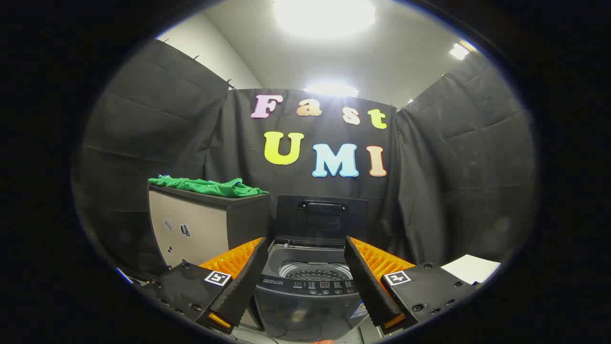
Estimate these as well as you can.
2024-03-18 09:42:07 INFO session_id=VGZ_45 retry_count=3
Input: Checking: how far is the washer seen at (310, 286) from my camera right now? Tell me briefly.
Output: 35.0 cm, roughly.
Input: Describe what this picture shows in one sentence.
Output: A wide-angle view past two open gripper jaws shows an open washing machine beside a cabinet with green cloth on top, in front of black curtains decorated with colourful letters.
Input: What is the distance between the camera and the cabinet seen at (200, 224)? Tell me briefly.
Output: 31.7 cm from the camera.
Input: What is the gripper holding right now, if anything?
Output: The gripper isn't holding anything; its jaws are open and empty.
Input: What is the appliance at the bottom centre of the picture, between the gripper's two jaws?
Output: It is a dark top-loading washing machine with its lid open.
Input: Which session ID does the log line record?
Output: The session ID is VGZ_45.
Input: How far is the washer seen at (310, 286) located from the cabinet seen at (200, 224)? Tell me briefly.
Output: Best guess: 36.6 cm.
